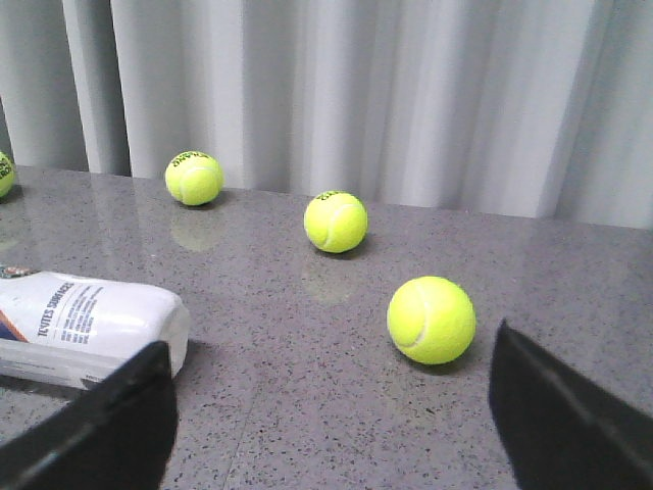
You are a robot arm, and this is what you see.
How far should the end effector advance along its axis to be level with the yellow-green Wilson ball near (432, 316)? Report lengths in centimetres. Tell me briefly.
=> Looks like 22.3 centimeters.
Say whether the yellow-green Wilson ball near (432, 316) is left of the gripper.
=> No
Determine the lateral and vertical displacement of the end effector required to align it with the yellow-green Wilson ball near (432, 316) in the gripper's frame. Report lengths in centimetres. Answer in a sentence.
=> Go 7.4 centimeters right and 11.4 centimeters down.
